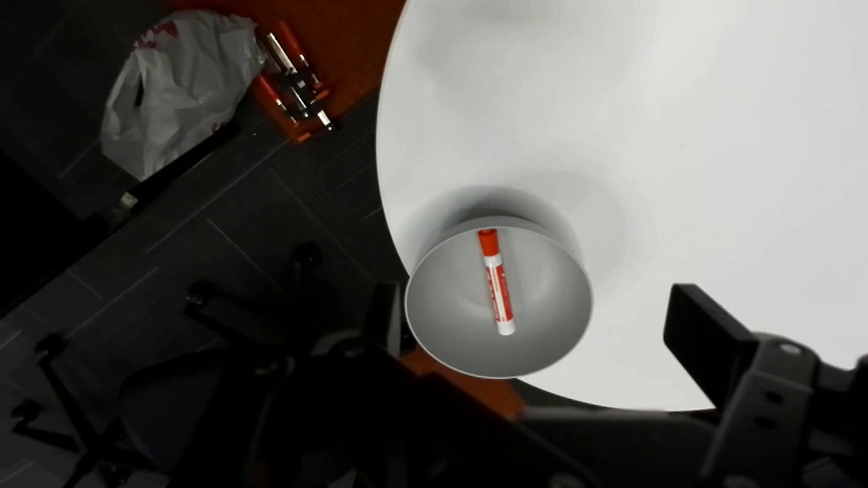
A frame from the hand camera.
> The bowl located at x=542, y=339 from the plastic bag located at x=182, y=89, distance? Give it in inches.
It's about 31.7 inches.
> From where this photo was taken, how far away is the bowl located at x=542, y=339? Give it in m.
0.507 meters, roughly.
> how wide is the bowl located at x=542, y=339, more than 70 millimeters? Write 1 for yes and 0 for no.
1
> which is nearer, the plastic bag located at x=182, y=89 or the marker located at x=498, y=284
The marker is the nearer one.
